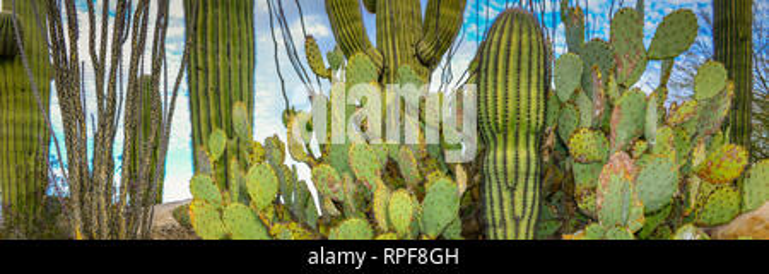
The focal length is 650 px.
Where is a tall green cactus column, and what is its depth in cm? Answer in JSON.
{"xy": [511, 124], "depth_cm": 347.6}
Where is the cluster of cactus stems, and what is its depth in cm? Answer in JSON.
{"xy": [339, 197], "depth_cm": 399.3}
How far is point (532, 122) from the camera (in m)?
3.485
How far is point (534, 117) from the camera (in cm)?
348.8
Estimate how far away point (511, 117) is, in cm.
346.3
